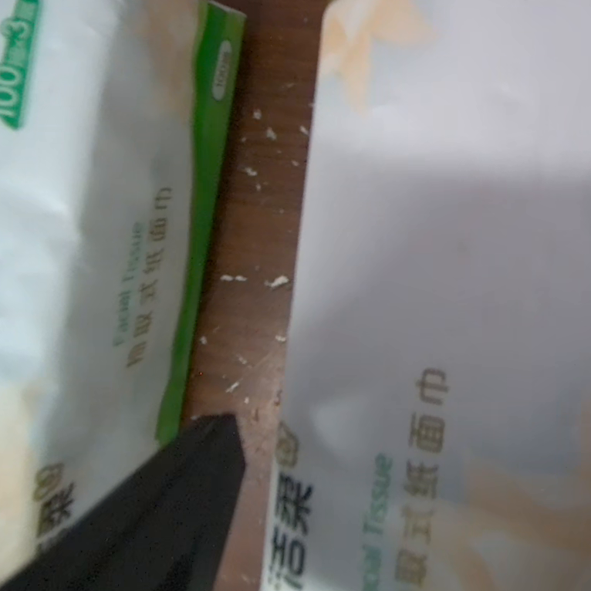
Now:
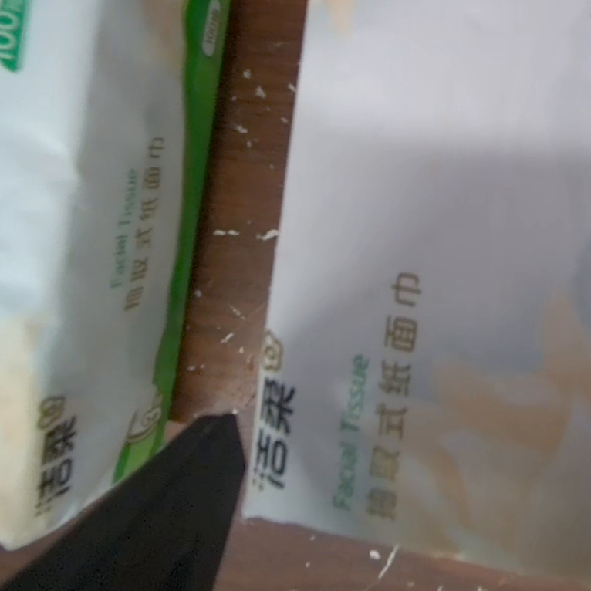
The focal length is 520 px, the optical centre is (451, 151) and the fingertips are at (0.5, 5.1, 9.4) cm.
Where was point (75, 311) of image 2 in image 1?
[75, 375]
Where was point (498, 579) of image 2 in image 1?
out of view
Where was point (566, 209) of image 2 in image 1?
out of view
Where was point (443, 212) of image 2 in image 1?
[467, 296]
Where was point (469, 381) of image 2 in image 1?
[500, 482]
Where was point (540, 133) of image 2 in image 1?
[573, 215]
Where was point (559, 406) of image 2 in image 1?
out of view
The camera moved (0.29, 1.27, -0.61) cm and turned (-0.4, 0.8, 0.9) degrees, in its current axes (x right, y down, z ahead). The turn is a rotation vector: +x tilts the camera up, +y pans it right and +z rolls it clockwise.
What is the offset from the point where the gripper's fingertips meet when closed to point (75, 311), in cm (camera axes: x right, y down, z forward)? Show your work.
In image 1: (75, 375)
Lens distortion: small
With the camera's turn undone = (75, 375) rotated by (0.4, -0.8, -0.9) degrees = (69, 379)
Shift in y = 379 − 311 = 68 px
Pixels from centre = 379 − 151 = 228 px
Depth = (focal length × move down − pixels from centre × move ahead) / shift = (520 × 1.27 − 228 × (-0.61)) / 68 = (660.4 − (-139.08)) / 68 = 799.48 / 68 = 11.8 cm
Right of the camera ≈ -8.6 cm
Down from the camera ≈ 3.4 cm
From the fingertips = (right, down, depth) − fingertips = (-8.6, 3.4, 11.8) − (0.5, 5.1, 9.4) = (-9.1, -1.7, 2.4) cm
Between the fingers? no
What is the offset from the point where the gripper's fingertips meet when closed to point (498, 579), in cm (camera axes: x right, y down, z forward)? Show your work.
In image 1: out of view, so can't triangulate
Depth ≈ 15.6 cm
Right of the camera ≈ 1.4 cm
Down from the camera ≈ 12.0 cm
From the fingertips = (right, down, depth) − fingertips = (1.4, 12.0, 15.6) − (0.5, 5.1, 9.4) = (0.9, 6.9, 6.2) cm
Between the fingers? no
